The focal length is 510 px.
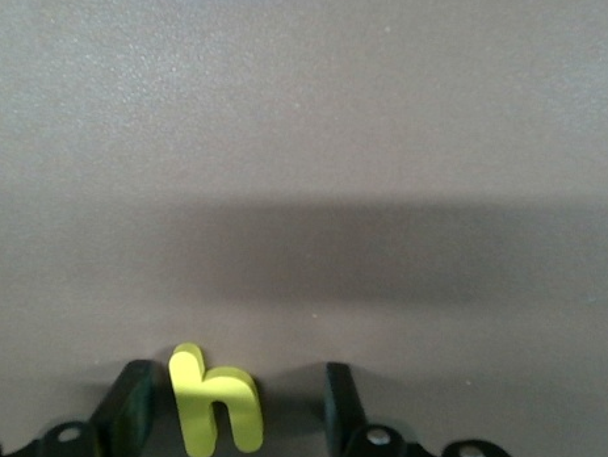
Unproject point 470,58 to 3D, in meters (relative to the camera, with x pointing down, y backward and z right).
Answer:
(-0.049, -0.145, 0.048)

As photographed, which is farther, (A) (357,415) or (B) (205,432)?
(B) (205,432)

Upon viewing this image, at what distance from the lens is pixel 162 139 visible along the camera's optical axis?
0.144 metres

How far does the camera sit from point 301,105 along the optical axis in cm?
14.5

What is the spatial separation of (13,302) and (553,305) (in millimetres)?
162

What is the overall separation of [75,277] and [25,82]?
59 mm

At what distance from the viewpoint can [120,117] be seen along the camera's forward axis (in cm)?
14.3

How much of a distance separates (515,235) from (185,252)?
0.318 ft

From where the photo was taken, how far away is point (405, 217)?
0.151m

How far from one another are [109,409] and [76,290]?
0.039 meters

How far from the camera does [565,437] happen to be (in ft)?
0.531

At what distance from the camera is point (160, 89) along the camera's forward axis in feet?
0.467

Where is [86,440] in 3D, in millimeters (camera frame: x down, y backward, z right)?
(47, -112, -49)

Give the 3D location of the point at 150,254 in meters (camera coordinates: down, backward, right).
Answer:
(0.008, -0.148, -0.045)

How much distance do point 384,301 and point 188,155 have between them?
0.072 metres

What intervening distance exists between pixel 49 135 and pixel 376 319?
0.362ft

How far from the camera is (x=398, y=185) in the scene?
149 millimetres

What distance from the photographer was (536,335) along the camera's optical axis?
6.19 inches

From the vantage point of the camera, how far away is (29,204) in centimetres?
14.5

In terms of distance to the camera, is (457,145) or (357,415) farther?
(457,145)
